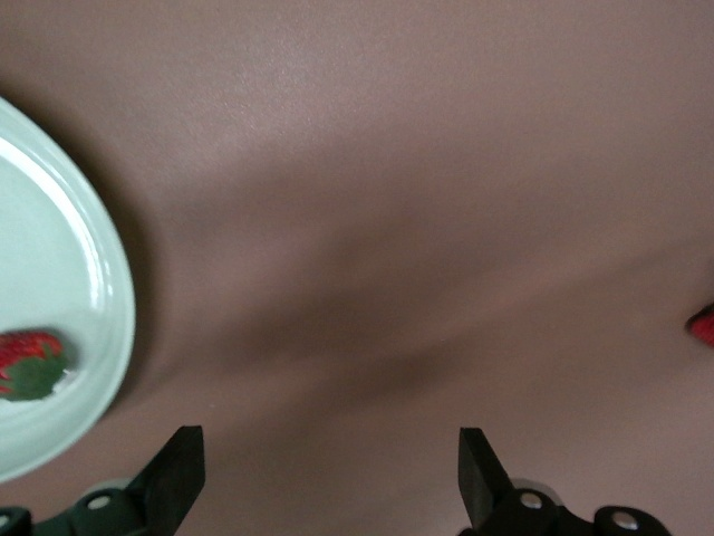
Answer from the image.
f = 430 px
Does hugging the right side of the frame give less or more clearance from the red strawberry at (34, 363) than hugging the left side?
more
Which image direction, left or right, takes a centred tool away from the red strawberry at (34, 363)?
right
